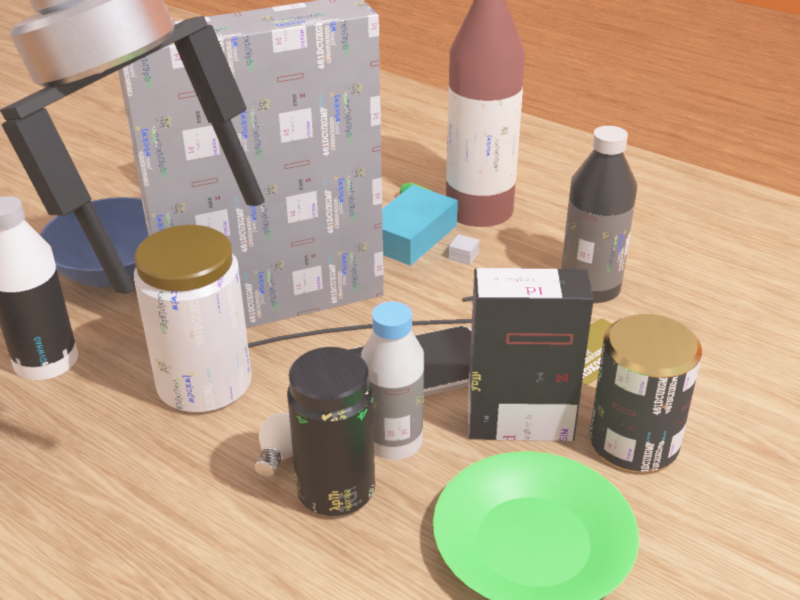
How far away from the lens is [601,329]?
3.145ft

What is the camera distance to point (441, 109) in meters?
1.326

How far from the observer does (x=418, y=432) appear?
82.3 cm

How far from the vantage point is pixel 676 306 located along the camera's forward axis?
0.988 m

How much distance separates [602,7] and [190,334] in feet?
10.340

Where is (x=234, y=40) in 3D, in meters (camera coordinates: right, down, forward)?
(-0.130, -0.204, 0.796)

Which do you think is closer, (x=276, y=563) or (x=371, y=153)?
(x=276, y=563)

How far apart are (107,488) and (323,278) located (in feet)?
0.926

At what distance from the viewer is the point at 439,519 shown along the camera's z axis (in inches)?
29.56

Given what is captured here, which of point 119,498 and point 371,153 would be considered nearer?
point 119,498

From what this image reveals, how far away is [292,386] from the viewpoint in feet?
2.344

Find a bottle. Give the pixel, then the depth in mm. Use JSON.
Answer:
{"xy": [32, 300], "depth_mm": 857}

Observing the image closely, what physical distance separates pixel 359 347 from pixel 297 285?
0.088 m

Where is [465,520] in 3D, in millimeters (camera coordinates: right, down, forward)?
(49, 166, 763)

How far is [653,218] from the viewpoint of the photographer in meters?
1.114

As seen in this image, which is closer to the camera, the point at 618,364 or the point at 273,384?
the point at 618,364

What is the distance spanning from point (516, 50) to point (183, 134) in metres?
0.355

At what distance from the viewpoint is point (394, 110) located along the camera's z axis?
1.324 m
